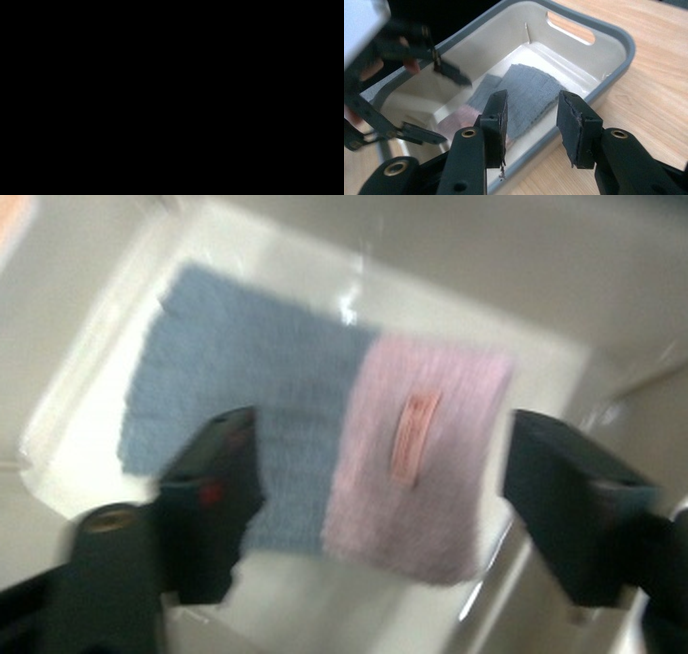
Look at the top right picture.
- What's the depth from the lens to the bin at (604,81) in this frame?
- About 15.2 cm
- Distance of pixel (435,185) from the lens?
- About 5.9 cm
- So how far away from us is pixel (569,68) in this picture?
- About 27.0 cm
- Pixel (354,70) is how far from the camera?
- About 12.9 cm
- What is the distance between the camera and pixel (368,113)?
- About 13.7 cm
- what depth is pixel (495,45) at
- About 28.9 cm
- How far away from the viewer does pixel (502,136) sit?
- About 7.8 cm
